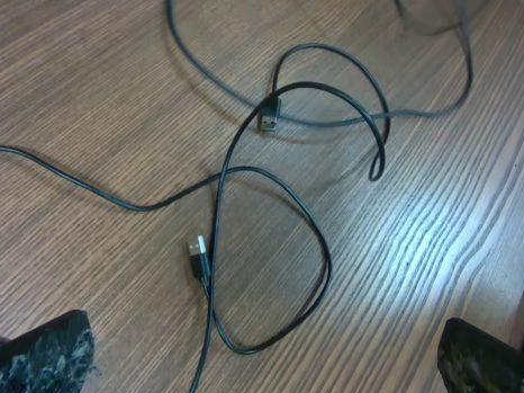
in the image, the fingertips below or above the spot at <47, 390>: above
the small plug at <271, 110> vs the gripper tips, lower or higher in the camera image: higher
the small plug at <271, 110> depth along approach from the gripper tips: 24 cm
